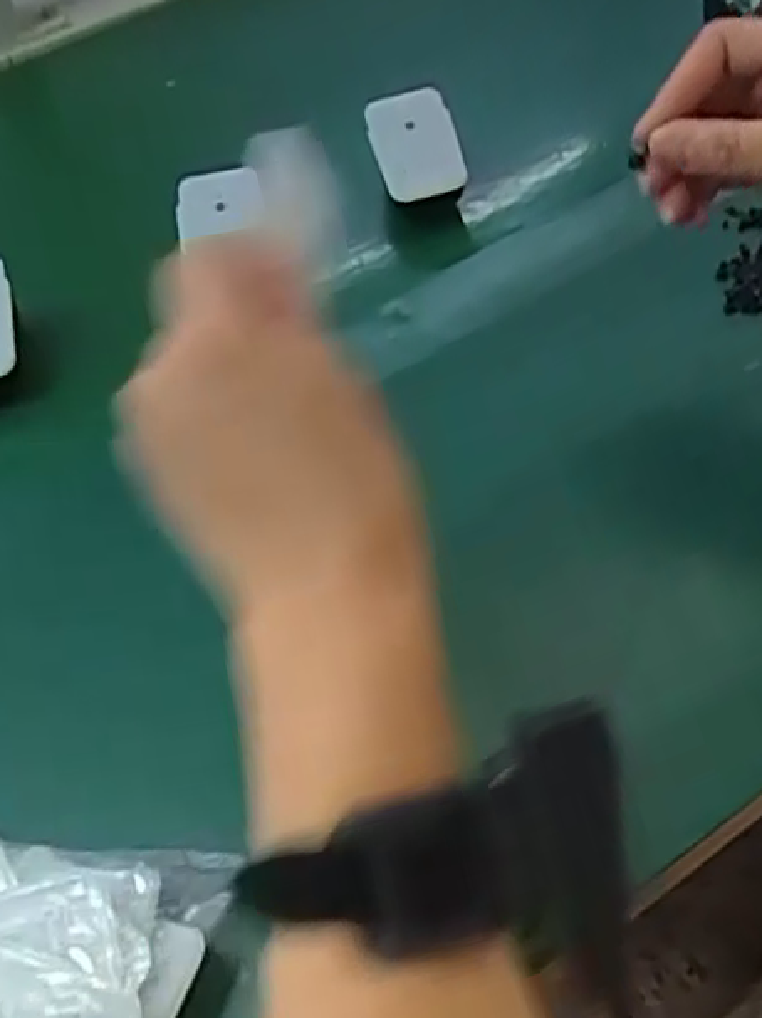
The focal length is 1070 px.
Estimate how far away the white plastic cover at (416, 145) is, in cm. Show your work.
Edges: (400, 93), (430, 198)
True size: about 6.0 cm
Apparent size = sqrt((430 - 400)^2 + (198 - 93)^2) = 109 px
Distance = focal length * true size / apparent size = 1070 * 6.0 / 109 = 58.9 cm
